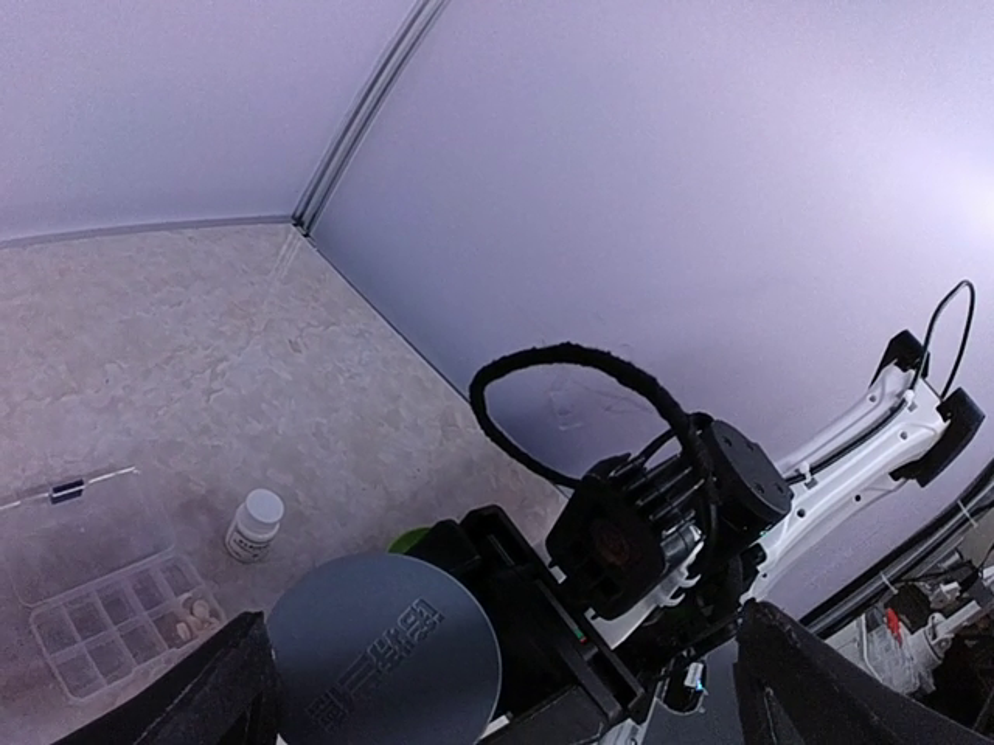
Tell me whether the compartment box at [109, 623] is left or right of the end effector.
left
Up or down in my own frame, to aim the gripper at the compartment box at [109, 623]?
down
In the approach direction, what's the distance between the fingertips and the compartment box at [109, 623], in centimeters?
10.9 centimeters
